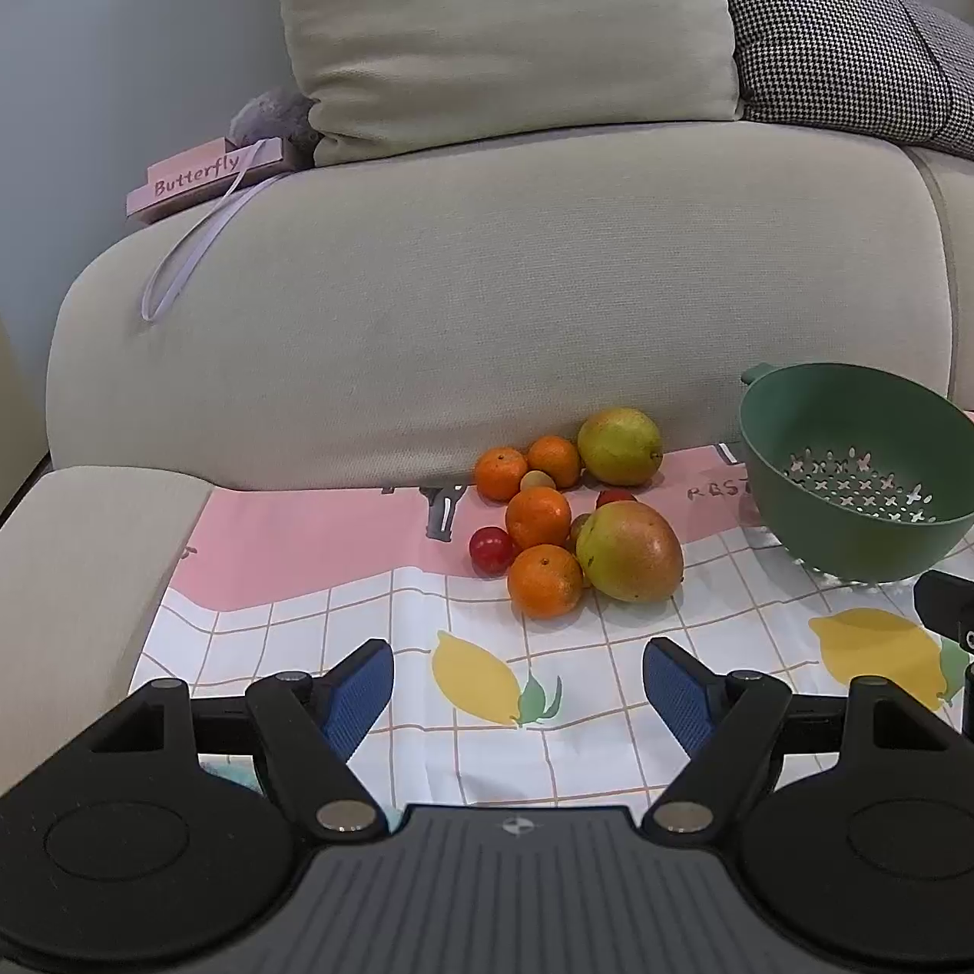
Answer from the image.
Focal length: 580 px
Q: Someone wants to drag the cushion @ <396, 74> to the pear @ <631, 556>. Do they drag it right or left in the picture?
A: right
Q: On the screen, which way vertically is the cushion @ <396, 74> from the colander? Up or down?
A: up
Q: At a 1 inch opening, is the pear too wide for the gripper fingers?
A: yep
Q: In camera terms, the target is the colander @ <869, 473>: what left/right, up/down and forward/back move should the pear @ <631, 556> make to get there? Measure in inches. Positive means right and down and forward.
A: 8.7, -2.2, 3.3
